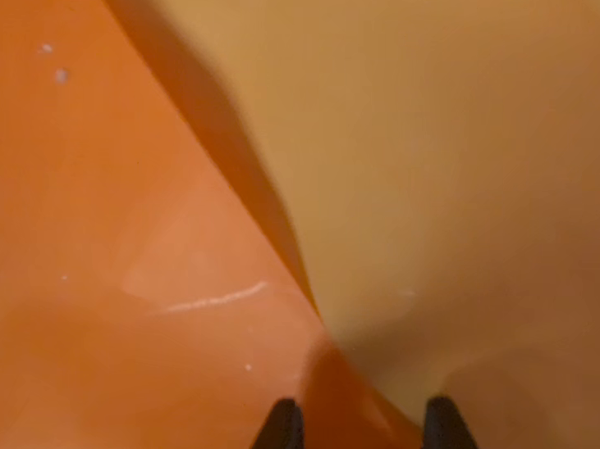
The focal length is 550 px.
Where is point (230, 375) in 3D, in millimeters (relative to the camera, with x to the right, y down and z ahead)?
(-12, 26, 113)

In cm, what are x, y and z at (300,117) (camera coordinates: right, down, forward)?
(0.0, -1.8, 9.6)

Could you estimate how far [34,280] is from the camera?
0.391 feet

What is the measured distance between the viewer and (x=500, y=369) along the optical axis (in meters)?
0.099

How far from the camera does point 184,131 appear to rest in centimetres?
10.2

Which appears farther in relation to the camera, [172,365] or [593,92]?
[172,365]

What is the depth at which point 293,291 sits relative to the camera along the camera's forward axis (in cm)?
10.5

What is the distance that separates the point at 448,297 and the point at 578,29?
47mm

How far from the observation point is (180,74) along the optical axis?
0.099 metres

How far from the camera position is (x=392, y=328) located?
0.335ft

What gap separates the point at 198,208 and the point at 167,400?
0.122 feet

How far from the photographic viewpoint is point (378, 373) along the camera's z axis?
105 mm

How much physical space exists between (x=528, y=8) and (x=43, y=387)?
0.116 meters

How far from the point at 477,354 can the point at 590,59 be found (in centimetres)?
5.1

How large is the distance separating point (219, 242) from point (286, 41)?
3.7 cm

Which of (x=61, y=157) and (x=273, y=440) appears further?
(x=61, y=157)

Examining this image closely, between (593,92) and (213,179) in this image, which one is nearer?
(593,92)

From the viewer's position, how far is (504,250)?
9.3 centimetres

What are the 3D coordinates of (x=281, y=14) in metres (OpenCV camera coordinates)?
(-0.003, -0.034, 0.092)

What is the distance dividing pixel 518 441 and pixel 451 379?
0.015 m

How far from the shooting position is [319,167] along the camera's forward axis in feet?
0.320
